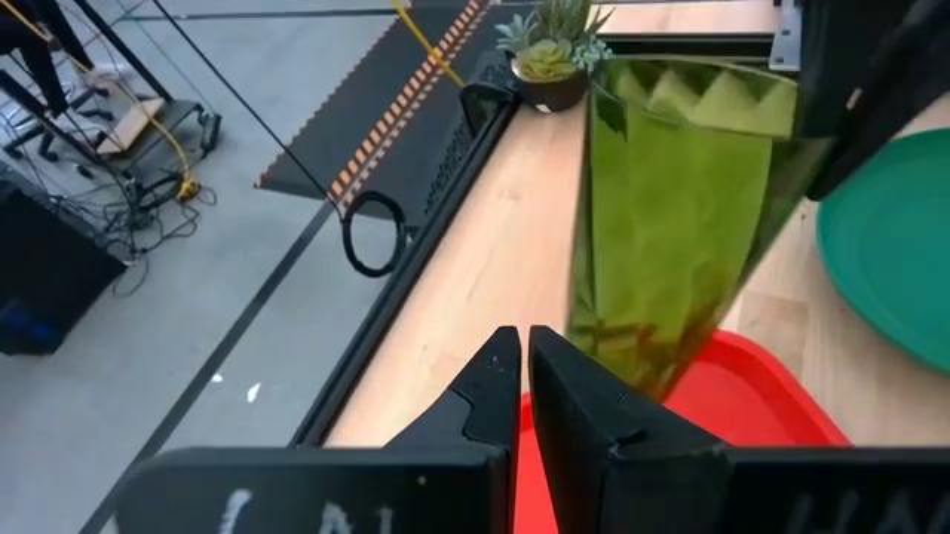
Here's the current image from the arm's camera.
Question: Left or right of the gripper: the cup? Tell me briefly.
Answer: I'm going with right.

Question: After a 3 centimeters push forward along its pointing axis, is the end effector still shy of the cup?
Answer: yes

Question: Vertical misalignment, gripper frame, to the cup: how much and which way in cm? Tell me briefly.
Answer: Nudge it 1.4 centimeters up.

